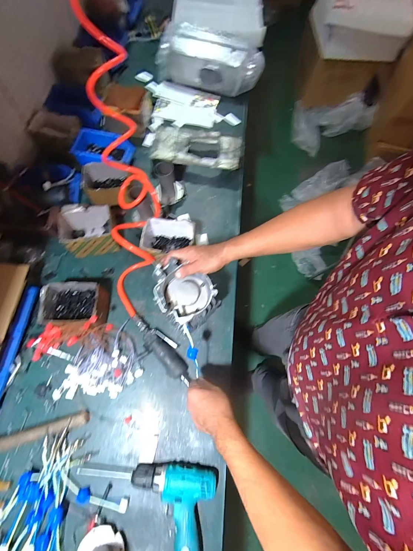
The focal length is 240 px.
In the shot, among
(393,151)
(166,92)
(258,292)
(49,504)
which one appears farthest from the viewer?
(393,151)

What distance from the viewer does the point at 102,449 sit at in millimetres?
581

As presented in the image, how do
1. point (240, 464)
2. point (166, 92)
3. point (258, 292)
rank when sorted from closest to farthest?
point (240, 464)
point (166, 92)
point (258, 292)

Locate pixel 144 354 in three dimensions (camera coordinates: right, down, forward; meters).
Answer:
(-0.171, 0.217, 0.664)

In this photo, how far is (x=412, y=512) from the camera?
16.8 centimetres

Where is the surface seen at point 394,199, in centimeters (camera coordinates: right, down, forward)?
(22.4, -9.1, 28.9)

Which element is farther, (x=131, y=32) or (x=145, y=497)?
(x=131, y=32)

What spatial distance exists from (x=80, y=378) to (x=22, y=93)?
1.25 m

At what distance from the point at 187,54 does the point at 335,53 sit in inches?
53.37

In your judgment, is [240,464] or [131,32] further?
[131,32]

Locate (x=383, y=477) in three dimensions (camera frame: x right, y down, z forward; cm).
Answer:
(13.9, 15.9, 19.1)

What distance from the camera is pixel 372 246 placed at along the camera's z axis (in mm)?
305

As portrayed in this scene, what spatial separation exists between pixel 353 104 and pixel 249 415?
242.1 cm

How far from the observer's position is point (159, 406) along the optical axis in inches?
24.62

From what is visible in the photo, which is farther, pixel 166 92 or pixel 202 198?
pixel 166 92

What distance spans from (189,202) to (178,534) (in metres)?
0.86

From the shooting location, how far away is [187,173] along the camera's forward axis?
88.2 cm

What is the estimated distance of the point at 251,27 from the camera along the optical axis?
1408mm

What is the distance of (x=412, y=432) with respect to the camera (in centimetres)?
17.5

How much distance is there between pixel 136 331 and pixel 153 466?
31.9 cm

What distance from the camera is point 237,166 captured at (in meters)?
0.86

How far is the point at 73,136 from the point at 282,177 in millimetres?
1700

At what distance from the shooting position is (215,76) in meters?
0.98
